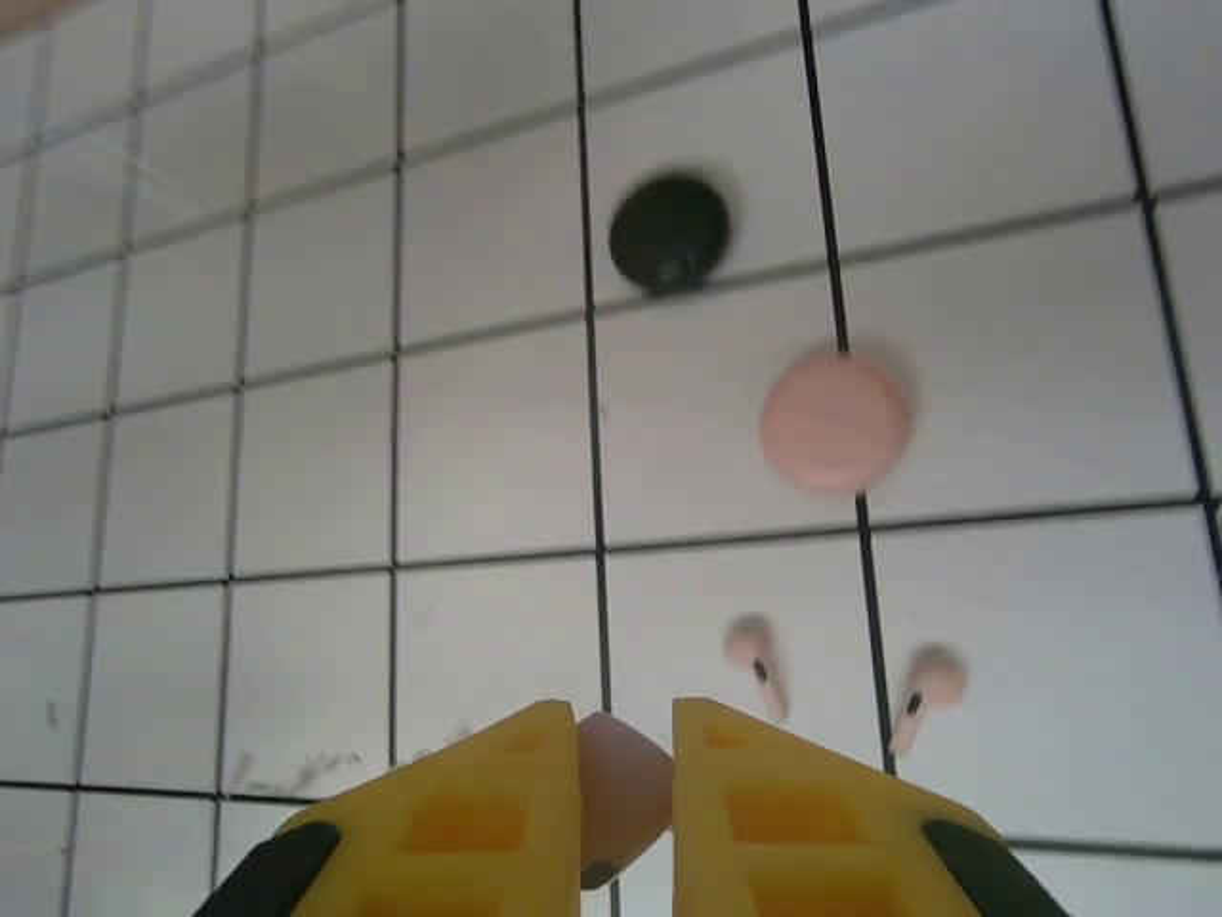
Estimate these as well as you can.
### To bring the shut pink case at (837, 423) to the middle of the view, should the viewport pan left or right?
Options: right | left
right

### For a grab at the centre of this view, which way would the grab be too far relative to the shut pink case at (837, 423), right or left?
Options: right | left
left

